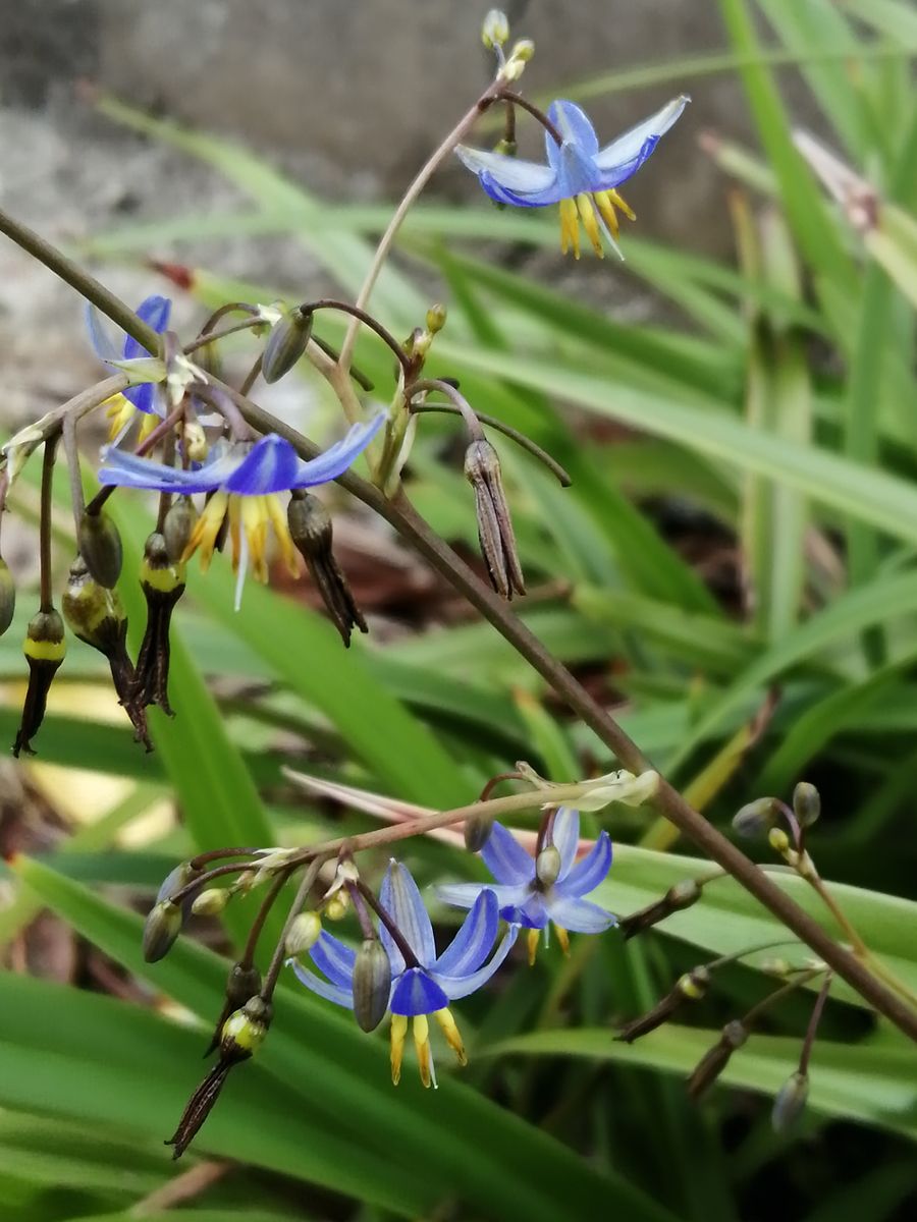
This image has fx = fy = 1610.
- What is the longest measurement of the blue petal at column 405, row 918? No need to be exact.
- ~1cm
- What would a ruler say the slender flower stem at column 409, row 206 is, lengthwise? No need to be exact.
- ~2cm
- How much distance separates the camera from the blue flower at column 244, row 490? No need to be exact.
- ~9cm
